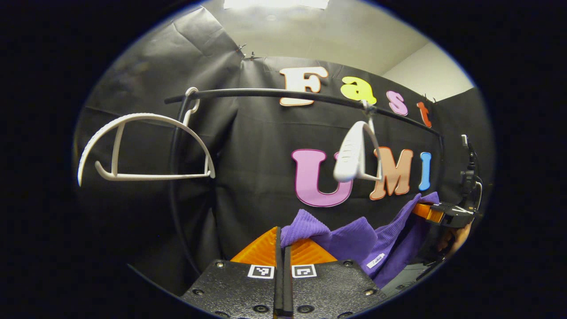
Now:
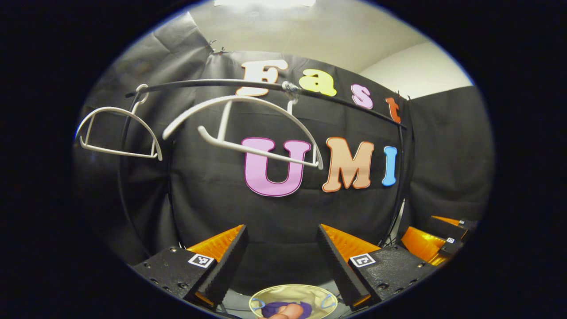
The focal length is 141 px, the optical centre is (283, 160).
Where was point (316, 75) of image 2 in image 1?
[355, 83]
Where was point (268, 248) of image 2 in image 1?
hidden
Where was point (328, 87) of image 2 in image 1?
[368, 96]
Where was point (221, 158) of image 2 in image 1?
[271, 171]
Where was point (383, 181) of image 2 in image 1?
[420, 186]
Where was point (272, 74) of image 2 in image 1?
[314, 82]
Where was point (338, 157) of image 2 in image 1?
[383, 166]
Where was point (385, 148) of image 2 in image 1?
[421, 154]
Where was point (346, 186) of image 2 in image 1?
[389, 193]
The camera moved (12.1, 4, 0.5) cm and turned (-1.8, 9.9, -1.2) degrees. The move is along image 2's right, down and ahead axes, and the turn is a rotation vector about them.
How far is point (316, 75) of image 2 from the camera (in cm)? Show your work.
In image 1: (355, 83)
Lens distortion: too large to triangulate
Depth by eye ≈ 69.0 cm
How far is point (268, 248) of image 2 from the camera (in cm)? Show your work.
In image 1: hidden, so can't triangulate
Depth by eye ≈ 57.8 cm
